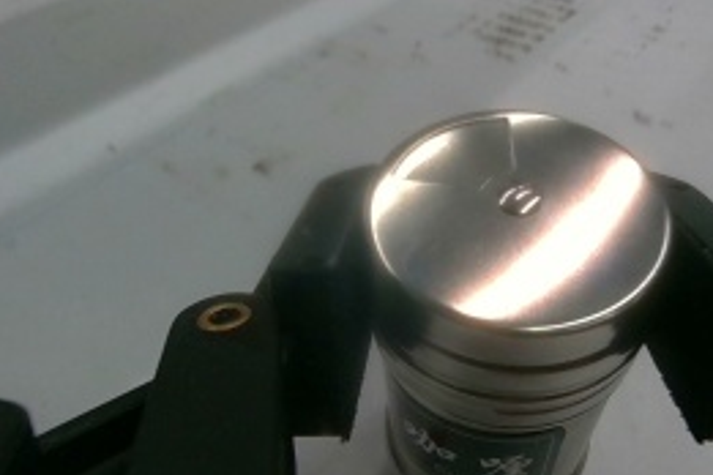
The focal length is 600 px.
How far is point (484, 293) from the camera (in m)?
0.06
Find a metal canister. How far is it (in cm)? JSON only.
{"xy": [517, 222], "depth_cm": 6.7}
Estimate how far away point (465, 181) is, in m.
0.07
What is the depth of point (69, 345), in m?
0.16
